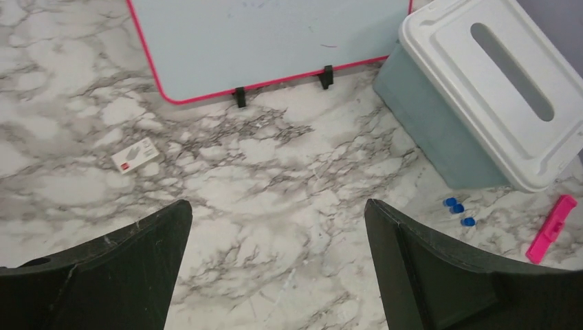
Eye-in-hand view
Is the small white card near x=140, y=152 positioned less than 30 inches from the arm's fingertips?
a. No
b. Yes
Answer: b
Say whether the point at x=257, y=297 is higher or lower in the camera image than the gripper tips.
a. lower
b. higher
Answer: a
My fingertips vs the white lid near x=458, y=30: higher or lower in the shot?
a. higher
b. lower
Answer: b
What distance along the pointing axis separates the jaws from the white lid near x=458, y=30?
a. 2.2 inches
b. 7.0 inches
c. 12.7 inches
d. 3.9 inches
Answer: c
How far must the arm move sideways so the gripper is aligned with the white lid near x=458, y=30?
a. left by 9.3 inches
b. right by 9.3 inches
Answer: b
